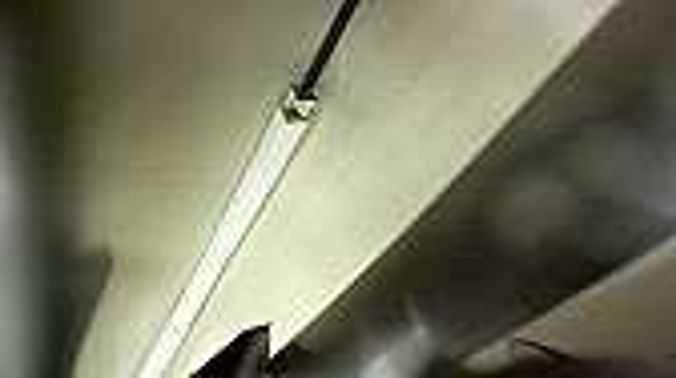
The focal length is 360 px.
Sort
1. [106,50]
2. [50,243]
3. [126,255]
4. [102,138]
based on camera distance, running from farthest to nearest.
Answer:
[126,255] > [50,243] > [102,138] > [106,50]

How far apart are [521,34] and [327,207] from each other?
0.579 meters

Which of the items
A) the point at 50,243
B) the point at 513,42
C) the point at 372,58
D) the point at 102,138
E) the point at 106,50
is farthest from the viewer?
the point at 372,58

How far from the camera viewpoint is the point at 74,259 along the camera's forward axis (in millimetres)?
322

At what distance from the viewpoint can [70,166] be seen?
22.8 cm

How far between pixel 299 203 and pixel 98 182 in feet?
2.484

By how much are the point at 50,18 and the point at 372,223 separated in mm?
741

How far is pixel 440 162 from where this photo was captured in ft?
2.409

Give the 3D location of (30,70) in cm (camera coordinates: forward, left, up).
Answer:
(19.3, 16.4, 6.3)

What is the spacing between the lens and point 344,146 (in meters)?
0.859

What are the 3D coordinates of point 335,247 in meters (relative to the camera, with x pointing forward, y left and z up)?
(1.014, 0.004, -0.164)

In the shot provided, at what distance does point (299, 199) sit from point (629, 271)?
2.696ft

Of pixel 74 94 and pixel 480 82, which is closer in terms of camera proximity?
pixel 74 94

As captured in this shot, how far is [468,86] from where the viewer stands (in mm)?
664

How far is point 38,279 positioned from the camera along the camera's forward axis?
0.301 metres

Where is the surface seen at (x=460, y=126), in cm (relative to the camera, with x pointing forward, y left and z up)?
(69.0, -23.4, 11.8)

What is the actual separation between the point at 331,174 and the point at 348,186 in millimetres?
52

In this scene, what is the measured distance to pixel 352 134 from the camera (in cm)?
83.3

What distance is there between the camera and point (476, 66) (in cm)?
65.0

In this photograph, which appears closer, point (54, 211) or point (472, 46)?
point (54, 211)

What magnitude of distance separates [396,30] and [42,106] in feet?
2.042

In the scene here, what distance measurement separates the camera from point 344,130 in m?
0.835

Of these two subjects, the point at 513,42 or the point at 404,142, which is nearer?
the point at 513,42
